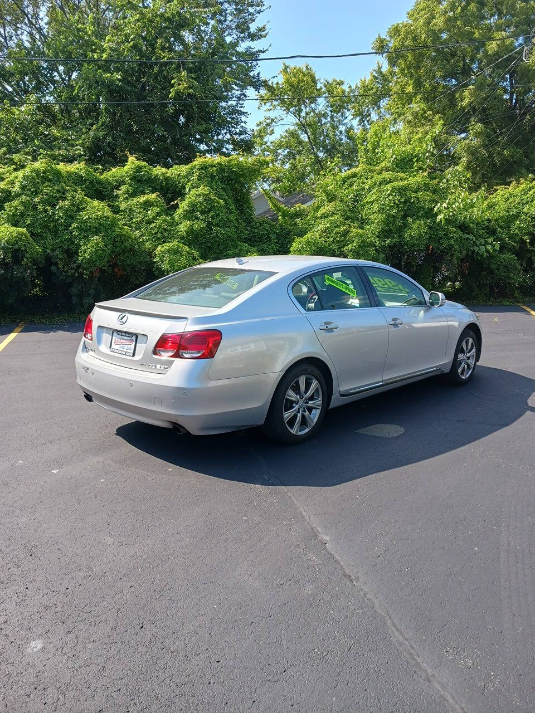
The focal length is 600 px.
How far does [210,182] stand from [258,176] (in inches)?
56.6

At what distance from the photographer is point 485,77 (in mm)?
28734

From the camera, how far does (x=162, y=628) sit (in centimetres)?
280

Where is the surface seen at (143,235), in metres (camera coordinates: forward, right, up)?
(12.58, -2.61, 2.54)

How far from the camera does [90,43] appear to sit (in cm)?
2130

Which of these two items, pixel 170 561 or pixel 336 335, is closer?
pixel 170 561

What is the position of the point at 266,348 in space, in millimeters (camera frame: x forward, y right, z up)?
(4738, -11, 64)

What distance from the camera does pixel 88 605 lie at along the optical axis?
296 cm

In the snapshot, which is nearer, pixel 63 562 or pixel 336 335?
pixel 63 562

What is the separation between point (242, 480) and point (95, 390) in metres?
1.52

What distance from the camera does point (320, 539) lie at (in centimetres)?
361

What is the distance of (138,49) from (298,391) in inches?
760

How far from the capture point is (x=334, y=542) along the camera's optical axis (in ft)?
11.8

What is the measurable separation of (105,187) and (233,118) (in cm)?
1160

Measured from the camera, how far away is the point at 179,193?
14086 millimetres

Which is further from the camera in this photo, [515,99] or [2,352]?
[515,99]

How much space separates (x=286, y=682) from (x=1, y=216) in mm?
11028

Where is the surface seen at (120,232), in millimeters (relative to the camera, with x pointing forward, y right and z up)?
(11688, -2880, 2434)

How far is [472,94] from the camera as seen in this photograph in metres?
28.7

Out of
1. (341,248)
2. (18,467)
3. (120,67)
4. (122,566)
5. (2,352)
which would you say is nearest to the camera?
(122,566)

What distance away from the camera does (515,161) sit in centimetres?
2847

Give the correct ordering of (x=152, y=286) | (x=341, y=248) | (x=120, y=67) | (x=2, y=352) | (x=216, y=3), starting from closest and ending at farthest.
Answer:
(x=152, y=286)
(x=2, y=352)
(x=341, y=248)
(x=120, y=67)
(x=216, y=3)

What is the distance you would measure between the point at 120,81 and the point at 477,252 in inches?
519
